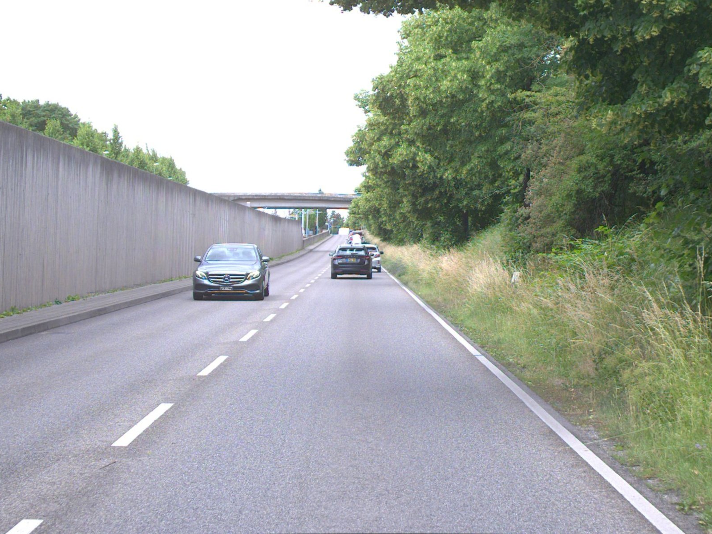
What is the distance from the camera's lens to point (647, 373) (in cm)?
1247

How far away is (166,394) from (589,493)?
6634mm

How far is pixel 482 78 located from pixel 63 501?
25926 mm

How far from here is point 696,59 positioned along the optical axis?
13923mm

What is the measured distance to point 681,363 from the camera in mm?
12590

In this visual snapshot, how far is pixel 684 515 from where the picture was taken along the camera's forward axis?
8756mm

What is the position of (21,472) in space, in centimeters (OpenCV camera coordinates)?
(-221, 135, 1010)

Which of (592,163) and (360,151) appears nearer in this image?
(592,163)

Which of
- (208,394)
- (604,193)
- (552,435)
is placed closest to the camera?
(552,435)

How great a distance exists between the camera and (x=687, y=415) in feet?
36.9

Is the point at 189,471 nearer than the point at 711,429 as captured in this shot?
Yes

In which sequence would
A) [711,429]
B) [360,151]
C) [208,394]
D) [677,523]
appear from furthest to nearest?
[360,151], [208,394], [711,429], [677,523]

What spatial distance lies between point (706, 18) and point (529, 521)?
6209mm

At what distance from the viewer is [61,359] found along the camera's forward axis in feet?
62.8

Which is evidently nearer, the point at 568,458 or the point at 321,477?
the point at 321,477

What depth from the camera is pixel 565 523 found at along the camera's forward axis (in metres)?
8.42

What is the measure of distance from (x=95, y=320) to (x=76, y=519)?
20.3 metres

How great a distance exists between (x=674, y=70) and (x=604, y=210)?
16241 millimetres

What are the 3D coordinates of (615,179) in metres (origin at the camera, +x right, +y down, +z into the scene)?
(4.96, -1.66, 29.09)

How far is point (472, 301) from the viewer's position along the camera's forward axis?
3556cm

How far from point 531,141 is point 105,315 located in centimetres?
1038

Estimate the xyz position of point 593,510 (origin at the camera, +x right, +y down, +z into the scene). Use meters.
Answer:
(1.38, 1.40, 8.84)

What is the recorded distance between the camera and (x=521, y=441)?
38.9 feet
